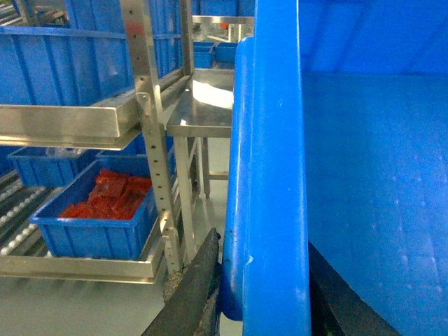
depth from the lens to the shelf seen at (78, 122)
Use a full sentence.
The depth at the shelf seen at (78, 122) is 65.1 centimeters.
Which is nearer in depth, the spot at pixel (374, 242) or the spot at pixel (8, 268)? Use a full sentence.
In the depth comparison of the spot at pixel (374, 242) and the spot at pixel (8, 268), the closer one is the spot at pixel (374, 242).
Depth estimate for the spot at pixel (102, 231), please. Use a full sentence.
Looking through the camera, the spot at pixel (102, 231) is about 94.0 centimeters away.
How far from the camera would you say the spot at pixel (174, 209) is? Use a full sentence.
The depth at the spot at pixel (174, 209) is 111.2 centimeters.
